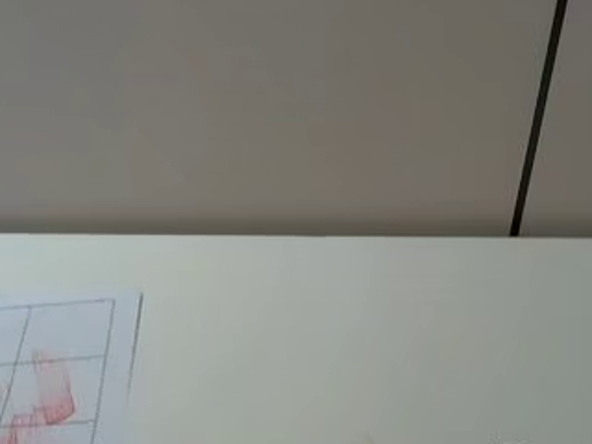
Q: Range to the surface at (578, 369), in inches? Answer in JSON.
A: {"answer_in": 12.3}
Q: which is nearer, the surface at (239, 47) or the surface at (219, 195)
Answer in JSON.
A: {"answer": "surface at (239, 47)"}
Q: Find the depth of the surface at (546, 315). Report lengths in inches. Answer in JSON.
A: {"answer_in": 13.1}
